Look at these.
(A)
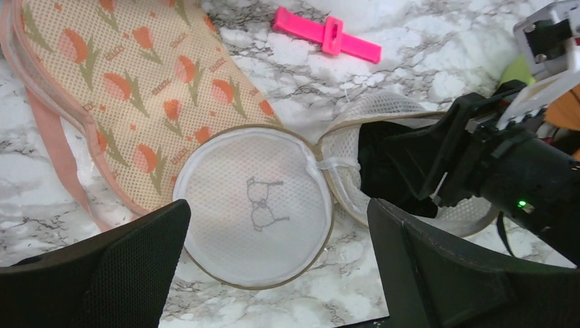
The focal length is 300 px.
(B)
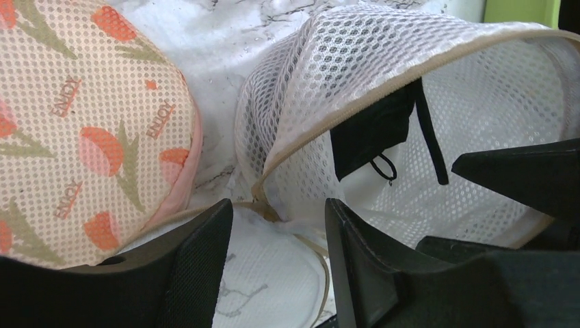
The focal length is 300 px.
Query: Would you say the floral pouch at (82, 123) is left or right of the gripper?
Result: left
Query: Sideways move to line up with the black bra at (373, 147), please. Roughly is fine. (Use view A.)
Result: right: 10 centimetres
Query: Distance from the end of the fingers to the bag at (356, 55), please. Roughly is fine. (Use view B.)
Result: around 8 centimetres
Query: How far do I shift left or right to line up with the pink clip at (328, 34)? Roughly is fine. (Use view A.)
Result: right: 6 centimetres
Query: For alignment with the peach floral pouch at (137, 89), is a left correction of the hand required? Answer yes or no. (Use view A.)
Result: yes
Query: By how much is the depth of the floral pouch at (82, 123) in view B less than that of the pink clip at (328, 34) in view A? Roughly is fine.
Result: 23 centimetres
